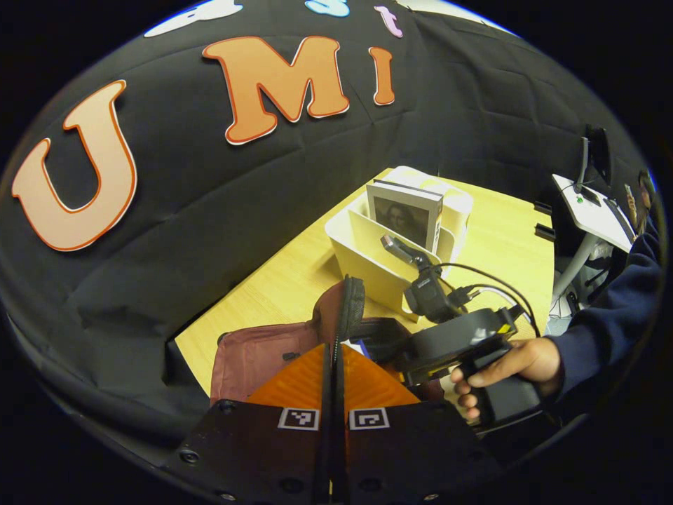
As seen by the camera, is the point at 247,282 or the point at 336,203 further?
the point at 336,203

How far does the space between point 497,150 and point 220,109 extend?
1211mm

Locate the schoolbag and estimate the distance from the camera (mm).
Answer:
[261,351], 340 mm

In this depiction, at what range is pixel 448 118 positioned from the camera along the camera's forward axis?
80.7 cm

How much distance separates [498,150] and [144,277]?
1.486m

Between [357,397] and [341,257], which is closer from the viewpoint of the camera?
[357,397]

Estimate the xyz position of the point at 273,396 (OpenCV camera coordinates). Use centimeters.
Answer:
(-2.7, 7.2, 7.6)

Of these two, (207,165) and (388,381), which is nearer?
(388,381)

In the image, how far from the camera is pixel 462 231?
0.501 m

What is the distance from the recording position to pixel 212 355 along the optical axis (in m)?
0.447

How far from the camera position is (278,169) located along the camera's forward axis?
1.561 feet

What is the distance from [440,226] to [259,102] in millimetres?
465

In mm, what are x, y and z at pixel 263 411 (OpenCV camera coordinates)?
(-26, 66, 59)

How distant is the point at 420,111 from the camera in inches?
32.45

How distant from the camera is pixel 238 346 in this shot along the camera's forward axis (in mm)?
342

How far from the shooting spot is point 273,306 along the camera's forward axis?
0.536m

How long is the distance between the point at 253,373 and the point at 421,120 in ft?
4.119

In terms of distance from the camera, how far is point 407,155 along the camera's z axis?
3.251ft
